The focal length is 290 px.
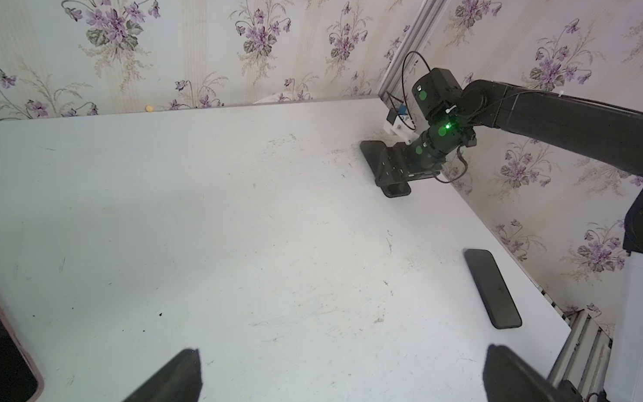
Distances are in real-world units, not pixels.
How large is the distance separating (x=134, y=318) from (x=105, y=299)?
1.50 inches

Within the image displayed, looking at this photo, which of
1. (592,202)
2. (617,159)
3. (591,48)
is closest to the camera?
(617,159)

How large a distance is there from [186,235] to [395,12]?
0.667 metres

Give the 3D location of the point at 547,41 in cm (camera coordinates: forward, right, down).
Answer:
(57.1, 47.6, -31.3)

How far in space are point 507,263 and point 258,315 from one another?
55.2cm

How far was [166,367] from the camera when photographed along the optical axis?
0.282 feet

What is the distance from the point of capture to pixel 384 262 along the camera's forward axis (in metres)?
0.514

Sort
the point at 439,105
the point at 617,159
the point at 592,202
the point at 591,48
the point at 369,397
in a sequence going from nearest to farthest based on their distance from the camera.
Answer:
the point at 617,159 < the point at 369,397 < the point at 439,105 < the point at 591,48 < the point at 592,202

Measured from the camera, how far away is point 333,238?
19.91 inches

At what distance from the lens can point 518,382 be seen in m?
0.075

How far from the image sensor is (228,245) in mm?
436

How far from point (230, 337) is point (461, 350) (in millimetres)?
362

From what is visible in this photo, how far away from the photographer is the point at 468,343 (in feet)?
1.563

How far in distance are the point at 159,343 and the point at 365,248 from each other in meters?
0.317

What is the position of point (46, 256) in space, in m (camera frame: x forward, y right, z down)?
(0.359, -0.308, 0.059)

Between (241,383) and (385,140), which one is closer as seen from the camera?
(241,383)

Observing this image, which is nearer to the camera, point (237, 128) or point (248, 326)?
point (248, 326)

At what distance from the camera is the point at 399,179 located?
556mm

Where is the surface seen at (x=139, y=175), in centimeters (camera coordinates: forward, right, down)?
(45.3, -26.4, -3.6)

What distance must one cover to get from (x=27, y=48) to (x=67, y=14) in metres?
0.067

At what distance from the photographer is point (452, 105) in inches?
17.91

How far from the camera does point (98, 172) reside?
1.428 ft

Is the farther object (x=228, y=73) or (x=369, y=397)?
(x=228, y=73)
